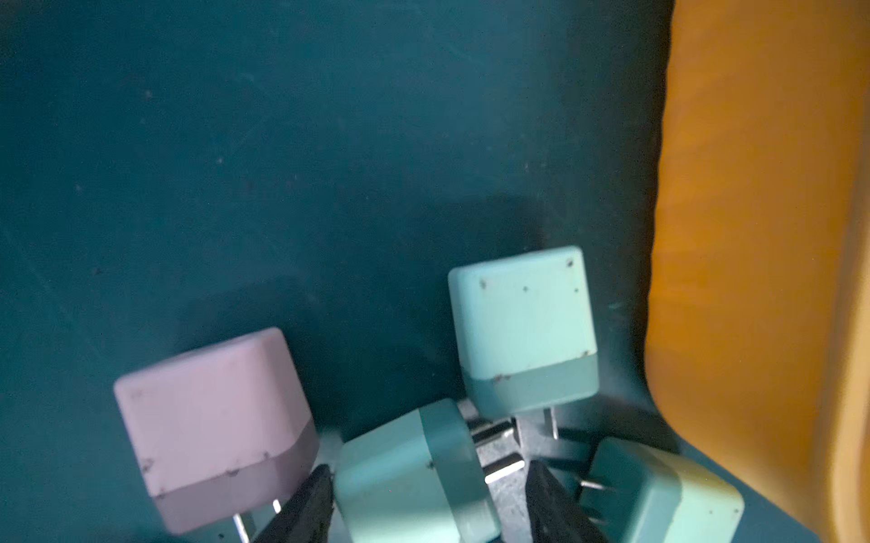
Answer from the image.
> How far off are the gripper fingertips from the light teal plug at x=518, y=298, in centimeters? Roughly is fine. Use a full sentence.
The distance from the fingertips to the light teal plug at x=518, y=298 is 5 cm.
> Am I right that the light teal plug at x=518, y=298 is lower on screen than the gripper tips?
No.
